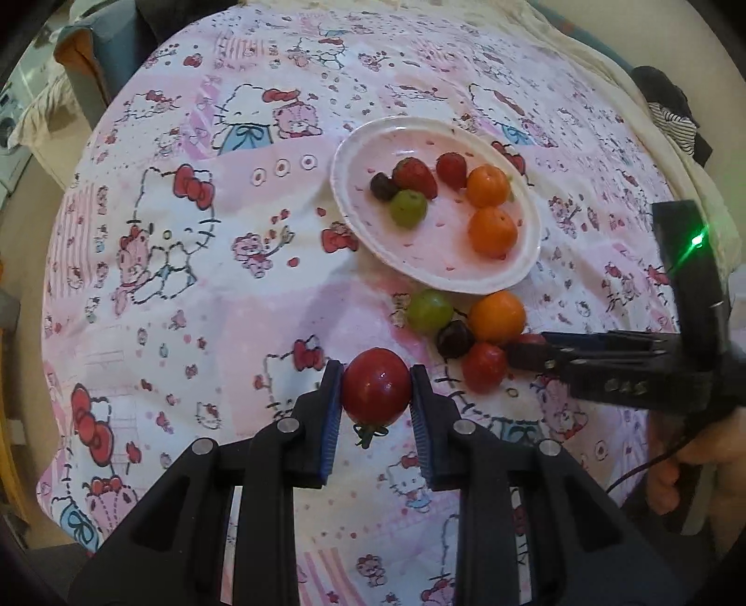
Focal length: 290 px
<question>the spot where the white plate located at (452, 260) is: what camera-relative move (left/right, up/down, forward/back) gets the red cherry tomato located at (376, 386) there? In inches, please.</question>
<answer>right by 2.5, then up by 2.5, then forward by 5.0</answer>
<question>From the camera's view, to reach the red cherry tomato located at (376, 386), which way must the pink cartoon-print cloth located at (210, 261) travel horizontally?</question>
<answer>right</answer>
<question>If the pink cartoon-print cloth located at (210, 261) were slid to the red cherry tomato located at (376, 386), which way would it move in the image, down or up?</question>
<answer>down</answer>
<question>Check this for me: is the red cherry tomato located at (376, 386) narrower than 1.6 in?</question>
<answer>yes</answer>
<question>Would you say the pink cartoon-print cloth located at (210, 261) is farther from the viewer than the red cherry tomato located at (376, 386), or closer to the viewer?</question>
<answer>farther</answer>
